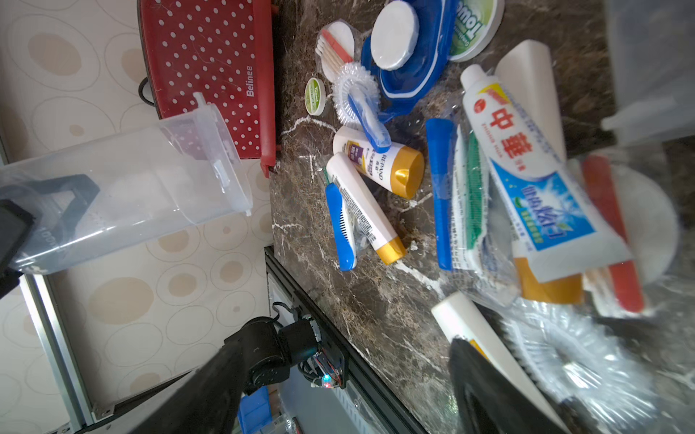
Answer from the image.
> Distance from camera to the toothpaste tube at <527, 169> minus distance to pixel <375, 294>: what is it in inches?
-7.9
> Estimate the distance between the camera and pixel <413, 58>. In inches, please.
8.0
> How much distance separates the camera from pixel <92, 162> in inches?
5.6
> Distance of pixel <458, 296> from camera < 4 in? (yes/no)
no
